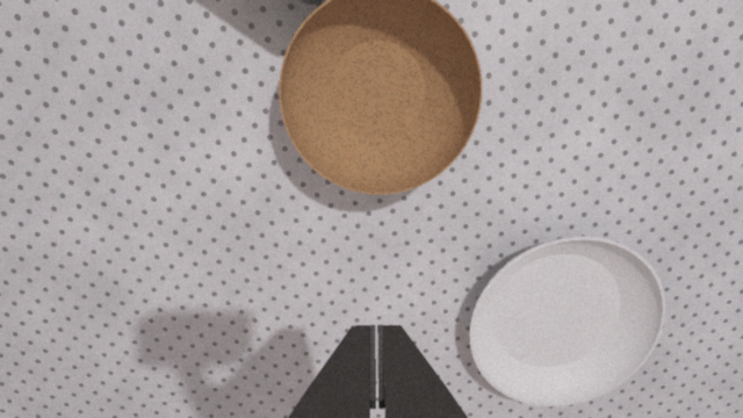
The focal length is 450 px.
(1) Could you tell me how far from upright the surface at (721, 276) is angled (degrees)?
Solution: 90 degrees
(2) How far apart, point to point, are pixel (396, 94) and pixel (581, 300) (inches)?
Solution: 8 in
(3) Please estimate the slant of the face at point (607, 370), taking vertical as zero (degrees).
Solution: 45 degrees
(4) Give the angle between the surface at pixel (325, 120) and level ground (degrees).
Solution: 34 degrees
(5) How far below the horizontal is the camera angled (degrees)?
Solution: 71 degrees
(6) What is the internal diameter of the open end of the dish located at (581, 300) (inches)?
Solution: 5 in
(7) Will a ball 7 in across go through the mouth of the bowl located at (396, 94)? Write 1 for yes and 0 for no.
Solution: 0
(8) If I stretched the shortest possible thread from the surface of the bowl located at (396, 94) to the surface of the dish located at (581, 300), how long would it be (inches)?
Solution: 3 in
